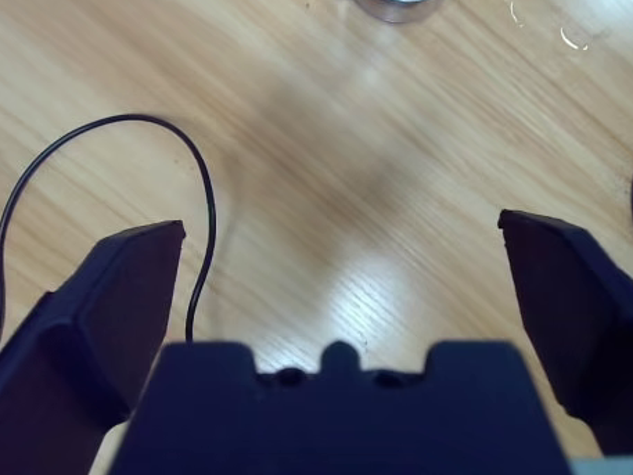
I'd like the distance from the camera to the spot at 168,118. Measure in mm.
around 256 millimeters
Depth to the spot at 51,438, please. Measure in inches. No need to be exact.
around 3 inches
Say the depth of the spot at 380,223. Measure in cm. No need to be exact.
around 26 centimeters
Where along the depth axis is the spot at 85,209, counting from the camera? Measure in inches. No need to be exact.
around 10 inches
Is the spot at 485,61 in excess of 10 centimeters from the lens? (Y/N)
Y
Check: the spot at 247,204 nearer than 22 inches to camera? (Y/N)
Y
